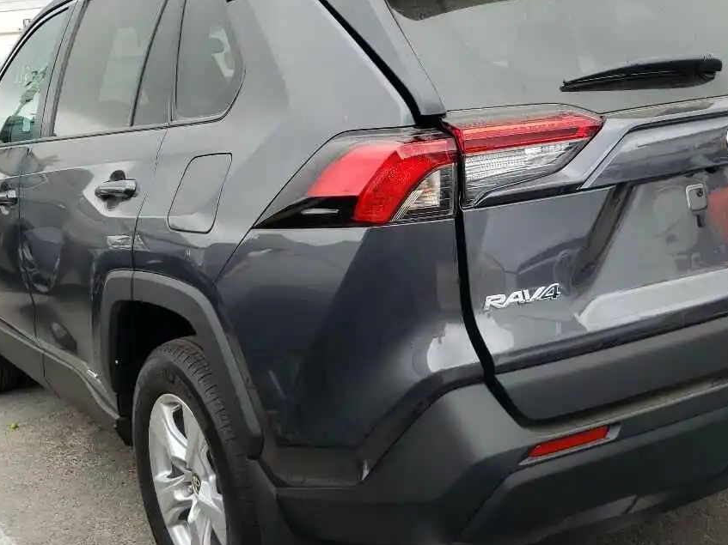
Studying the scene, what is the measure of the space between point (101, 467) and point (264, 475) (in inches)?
86.1

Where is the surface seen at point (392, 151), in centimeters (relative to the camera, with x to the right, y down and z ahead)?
(6, -25, 226)

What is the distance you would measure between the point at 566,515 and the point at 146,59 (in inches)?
74.8

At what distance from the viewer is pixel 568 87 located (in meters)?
2.43

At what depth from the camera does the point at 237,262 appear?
256cm

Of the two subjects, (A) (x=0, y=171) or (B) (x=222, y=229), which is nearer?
(B) (x=222, y=229)

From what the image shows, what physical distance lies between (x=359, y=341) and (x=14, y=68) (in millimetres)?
2980

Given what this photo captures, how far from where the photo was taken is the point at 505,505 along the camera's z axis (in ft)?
7.42

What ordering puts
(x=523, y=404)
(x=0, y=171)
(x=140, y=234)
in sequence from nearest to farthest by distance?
(x=523, y=404) < (x=140, y=234) < (x=0, y=171)

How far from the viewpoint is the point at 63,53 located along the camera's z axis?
407 cm

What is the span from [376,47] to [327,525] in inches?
43.3

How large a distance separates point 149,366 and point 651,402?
55.4 inches

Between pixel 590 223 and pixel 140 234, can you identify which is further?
pixel 140 234

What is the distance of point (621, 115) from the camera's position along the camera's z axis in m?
2.40

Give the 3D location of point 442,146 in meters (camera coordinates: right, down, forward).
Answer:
(0.16, -0.26, 2.26)

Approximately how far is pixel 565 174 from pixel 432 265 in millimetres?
350

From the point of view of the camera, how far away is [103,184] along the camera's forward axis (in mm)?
3309

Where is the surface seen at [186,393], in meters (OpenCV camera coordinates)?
(-0.46, 0.32, 2.87)

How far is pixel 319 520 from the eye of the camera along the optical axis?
254cm

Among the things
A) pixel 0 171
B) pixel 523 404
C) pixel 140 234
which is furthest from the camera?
pixel 0 171

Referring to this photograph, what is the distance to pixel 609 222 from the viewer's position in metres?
2.35

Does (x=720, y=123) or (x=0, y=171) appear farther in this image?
(x=0, y=171)

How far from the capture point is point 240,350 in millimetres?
2588
